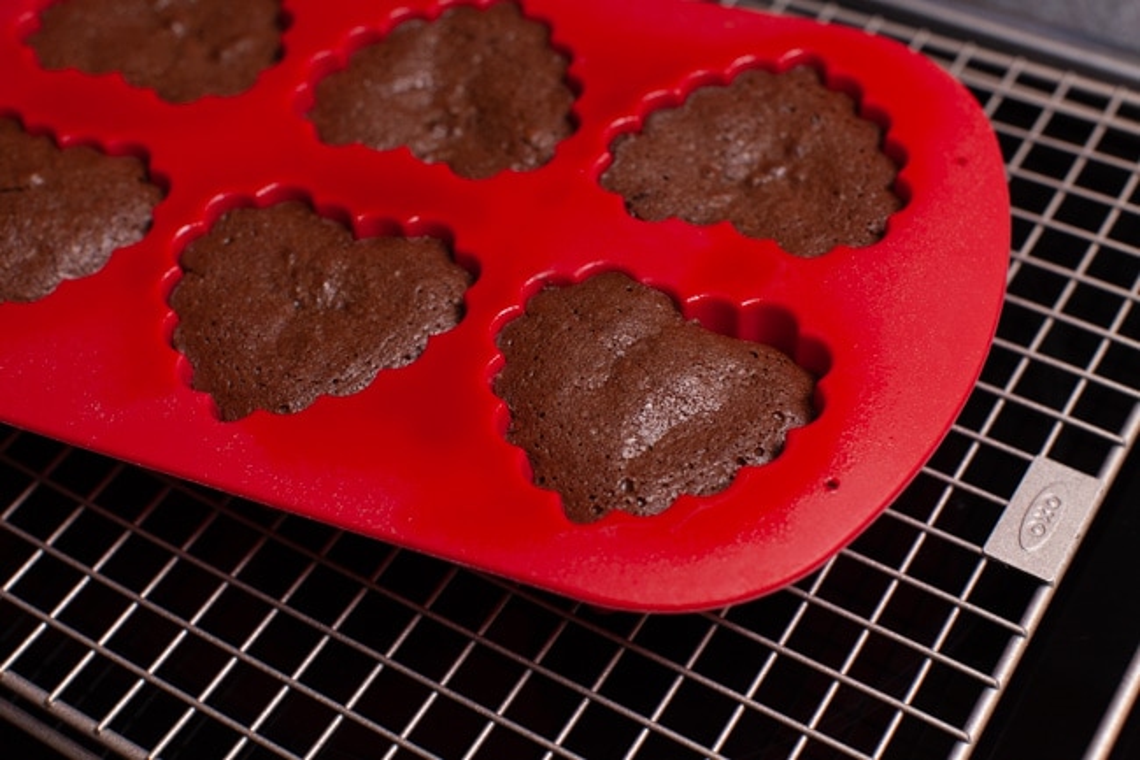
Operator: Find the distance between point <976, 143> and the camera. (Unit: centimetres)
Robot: Somewhere near 42.6 cm.
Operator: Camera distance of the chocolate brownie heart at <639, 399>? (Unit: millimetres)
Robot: The camera is 394 mm from the chocolate brownie heart at <639, 399>.
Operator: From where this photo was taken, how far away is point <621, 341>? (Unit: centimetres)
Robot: Looks like 40.3 cm.
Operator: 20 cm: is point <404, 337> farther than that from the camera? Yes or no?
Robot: yes
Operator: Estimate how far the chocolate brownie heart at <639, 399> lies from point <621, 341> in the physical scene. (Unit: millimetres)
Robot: Straight line: 15 mm.
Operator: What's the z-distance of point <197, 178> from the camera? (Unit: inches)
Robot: Its depth is about 17.2 in.
